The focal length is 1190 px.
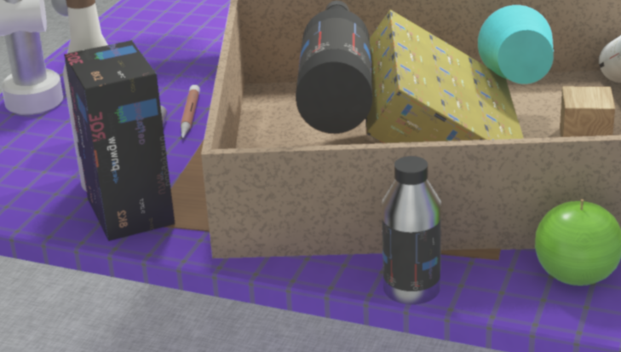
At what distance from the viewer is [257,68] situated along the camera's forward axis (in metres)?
1.514

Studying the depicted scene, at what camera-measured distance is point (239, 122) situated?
1.434 metres

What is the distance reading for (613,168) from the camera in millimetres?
1131

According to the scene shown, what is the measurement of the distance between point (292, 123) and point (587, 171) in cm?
41.3

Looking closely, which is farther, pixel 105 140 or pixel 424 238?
pixel 105 140

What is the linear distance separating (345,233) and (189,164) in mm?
259

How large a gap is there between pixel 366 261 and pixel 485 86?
0.279 m

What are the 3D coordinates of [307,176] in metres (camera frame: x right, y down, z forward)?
(-0.003, 0.001, 1.140)

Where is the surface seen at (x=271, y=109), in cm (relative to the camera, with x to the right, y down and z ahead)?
(-4.8, -8.2, 146.0)

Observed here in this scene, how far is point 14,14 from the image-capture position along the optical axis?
1.422 m

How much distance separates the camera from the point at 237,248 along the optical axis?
3.883 feet

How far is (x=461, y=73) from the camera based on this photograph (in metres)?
1.316

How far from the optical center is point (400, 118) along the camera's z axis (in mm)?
1191

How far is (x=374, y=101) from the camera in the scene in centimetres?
122.9

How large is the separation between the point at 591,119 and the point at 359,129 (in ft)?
0.876

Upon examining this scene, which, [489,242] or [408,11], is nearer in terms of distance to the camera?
[489,242]
